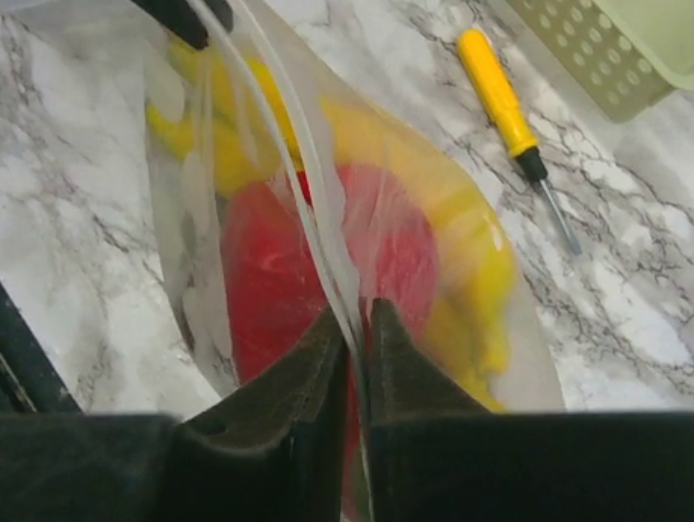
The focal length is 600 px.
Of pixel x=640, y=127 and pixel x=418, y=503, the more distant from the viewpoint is pixel x=640, y=127.
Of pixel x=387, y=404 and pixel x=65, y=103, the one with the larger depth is pixel x=65, y=103.
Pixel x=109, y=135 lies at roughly 365 mm from the camera.
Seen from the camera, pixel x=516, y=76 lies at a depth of 353 mm.
